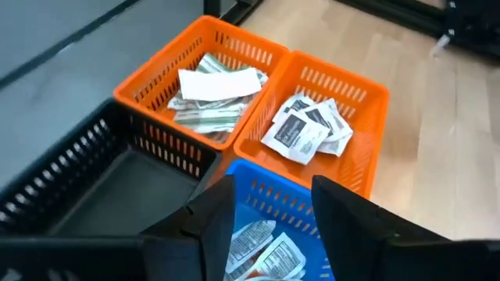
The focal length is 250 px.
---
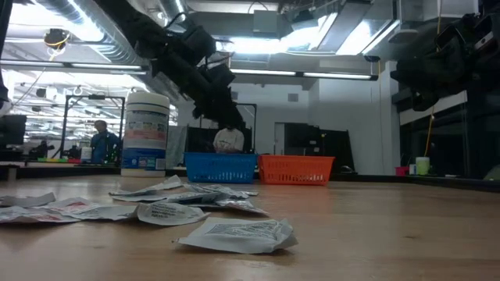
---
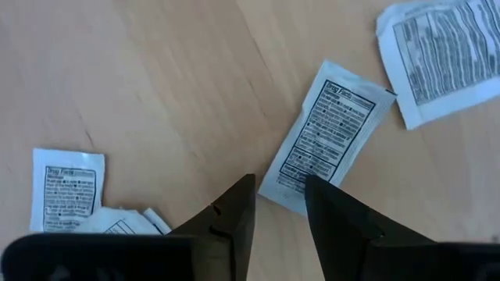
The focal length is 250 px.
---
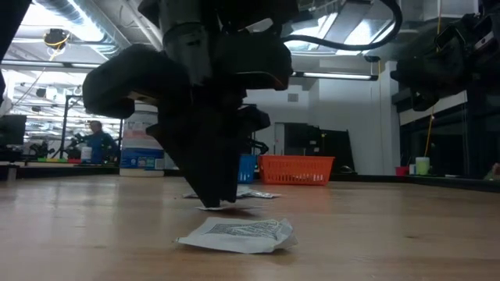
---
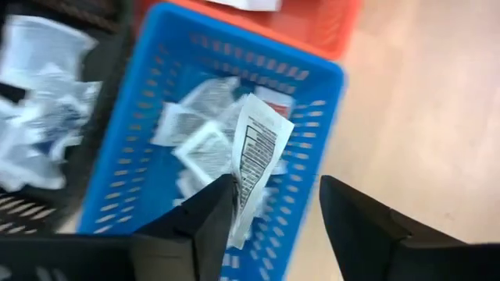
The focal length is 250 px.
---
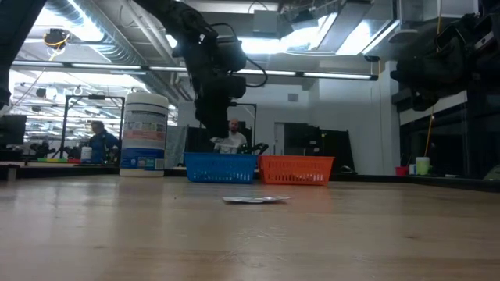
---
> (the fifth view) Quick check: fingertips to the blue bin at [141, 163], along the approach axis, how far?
56 millimeters
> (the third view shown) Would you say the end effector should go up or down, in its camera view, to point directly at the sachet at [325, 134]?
up
